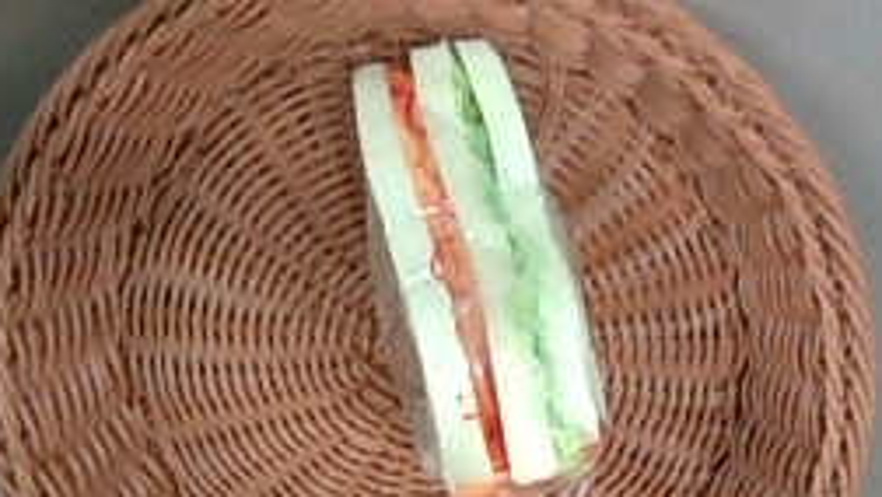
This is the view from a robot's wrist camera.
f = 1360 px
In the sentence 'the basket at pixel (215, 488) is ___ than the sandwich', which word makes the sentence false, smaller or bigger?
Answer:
smaller
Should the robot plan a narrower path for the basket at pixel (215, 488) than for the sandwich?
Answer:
no
